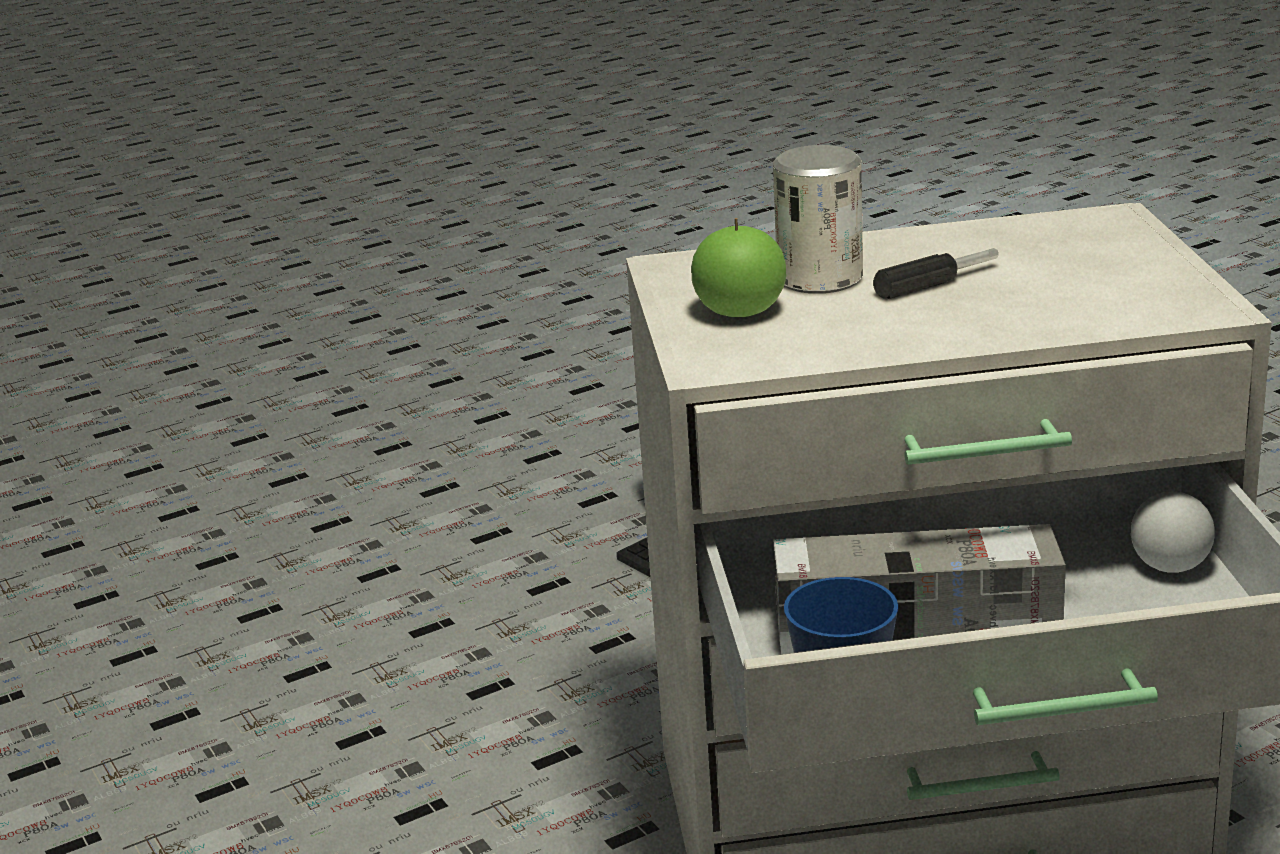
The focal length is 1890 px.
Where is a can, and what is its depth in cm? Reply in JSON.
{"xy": [819, 217], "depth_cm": 157.0}
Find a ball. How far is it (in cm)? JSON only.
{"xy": [1172, 531], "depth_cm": 152.3}
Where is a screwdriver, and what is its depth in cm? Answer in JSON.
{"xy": [925, 272], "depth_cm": 158.5}
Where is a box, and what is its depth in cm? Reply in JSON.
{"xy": [937, 576], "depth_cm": 145.7}
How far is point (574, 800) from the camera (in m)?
1.886
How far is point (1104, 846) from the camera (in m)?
1.683
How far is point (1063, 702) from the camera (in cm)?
132.5
